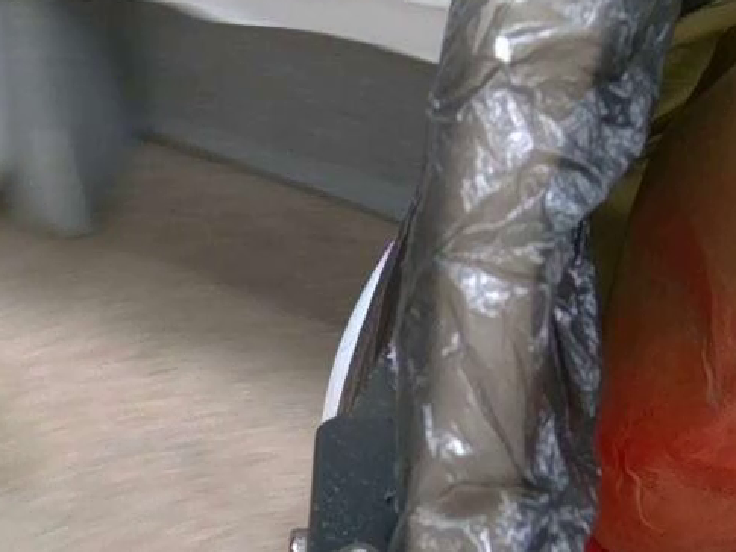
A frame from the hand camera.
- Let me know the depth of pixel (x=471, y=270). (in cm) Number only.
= 10.2
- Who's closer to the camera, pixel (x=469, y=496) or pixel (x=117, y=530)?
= pixel (x=469, y=496)
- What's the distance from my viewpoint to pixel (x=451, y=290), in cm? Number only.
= 10.2
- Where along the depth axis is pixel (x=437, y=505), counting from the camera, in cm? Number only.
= 9.7
